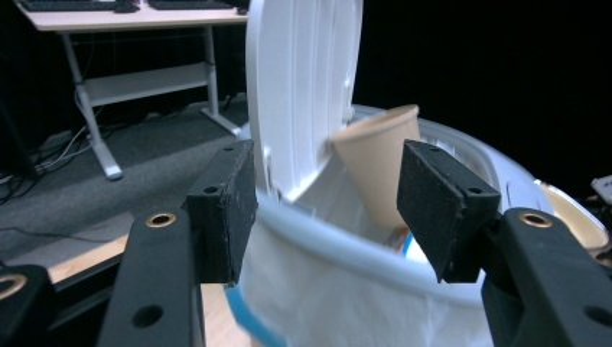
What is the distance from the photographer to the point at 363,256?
15.4cm

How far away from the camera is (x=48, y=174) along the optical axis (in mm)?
1587

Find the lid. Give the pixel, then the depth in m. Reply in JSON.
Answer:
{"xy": [303, 80], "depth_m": 0.208}

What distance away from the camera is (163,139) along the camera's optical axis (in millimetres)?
1964

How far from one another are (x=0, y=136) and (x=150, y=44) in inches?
38.34

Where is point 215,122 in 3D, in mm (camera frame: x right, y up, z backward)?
(-635, 362, -2199)

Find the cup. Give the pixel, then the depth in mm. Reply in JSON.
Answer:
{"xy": [378, 164], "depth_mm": 231}

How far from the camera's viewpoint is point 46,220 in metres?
1.343

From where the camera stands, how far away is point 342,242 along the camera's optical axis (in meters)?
0.159

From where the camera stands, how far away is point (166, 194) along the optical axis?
1.554 m

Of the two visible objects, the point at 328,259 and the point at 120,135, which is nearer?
the point at 328,259

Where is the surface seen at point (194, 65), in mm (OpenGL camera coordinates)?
(-726, 699, -2023)

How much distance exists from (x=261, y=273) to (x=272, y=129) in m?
0.085

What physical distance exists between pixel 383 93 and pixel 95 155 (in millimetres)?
1575

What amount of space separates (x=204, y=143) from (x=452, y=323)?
1.972 meters

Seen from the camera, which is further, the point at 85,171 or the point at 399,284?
the point at 85,171

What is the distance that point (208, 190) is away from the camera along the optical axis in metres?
0.078

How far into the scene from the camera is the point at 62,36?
4.791ft

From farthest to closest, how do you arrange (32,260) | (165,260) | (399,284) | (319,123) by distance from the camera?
1. (32,260)
2. (319,123)
3. (399,284)
4. (165,260)
